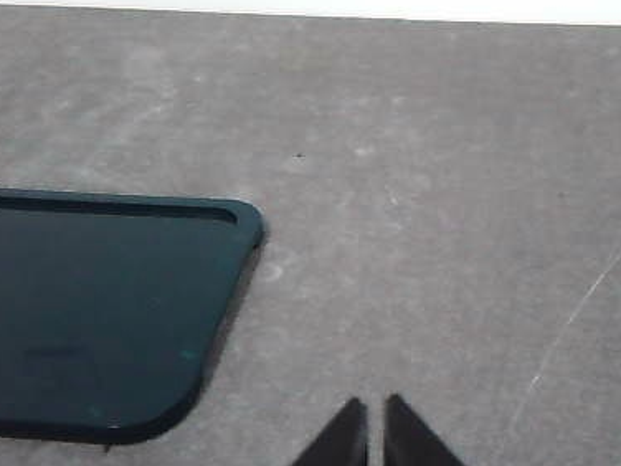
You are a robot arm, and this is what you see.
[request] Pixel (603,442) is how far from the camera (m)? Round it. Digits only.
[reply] 0.26
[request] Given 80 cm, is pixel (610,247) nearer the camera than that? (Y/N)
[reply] Y
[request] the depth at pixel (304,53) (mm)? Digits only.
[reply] 618
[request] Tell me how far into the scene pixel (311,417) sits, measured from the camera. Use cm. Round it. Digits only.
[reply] 28
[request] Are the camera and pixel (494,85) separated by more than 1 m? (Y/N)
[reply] N
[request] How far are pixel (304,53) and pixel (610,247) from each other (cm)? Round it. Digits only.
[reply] 33
